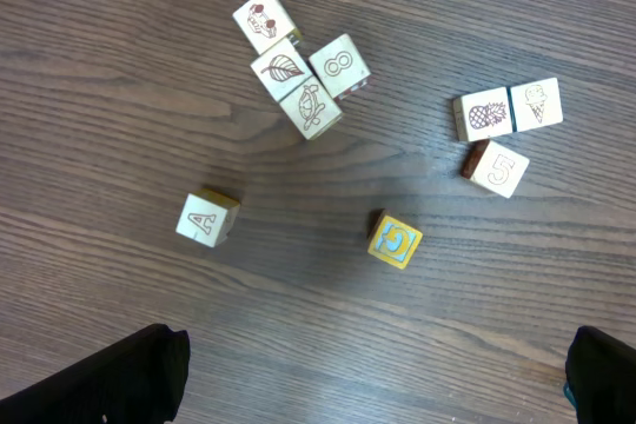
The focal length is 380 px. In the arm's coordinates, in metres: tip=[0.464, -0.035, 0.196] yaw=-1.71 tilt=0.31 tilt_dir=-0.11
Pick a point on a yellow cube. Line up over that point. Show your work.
Yellow cube: pixel (397, 237)
Where the gripper would land: (364, 218)
Error right in the picture ≈ 0.023 m
Error up in the picture ≈ -0.008 m
Picture right, in the arm's axes = (cos(yaw), sin(yaw)) = (cos(-1.71), sin(-1.71)) = (-0.139, -0.990)
Picture up, in the arm's axes = (-sin(yaw), cos(yaw)) = (0.990, -0.139)
Move = error right * picture right + error up * picture up = 0.023 * (-0.139, -0.990) + (-0.008) * (0.990, -0.139) = (-0.011, -0.022) m
Target = tip + move = (0.464, -0.035) + (-0.011, -0.022) = (0.453, -0.057) m
Distance to move = sqrt((-0.011)^2 + (-0.022)^2) = 0.025 m
Lined up before the move (within 0.02 m)? 0.025 >= 0.02, so no
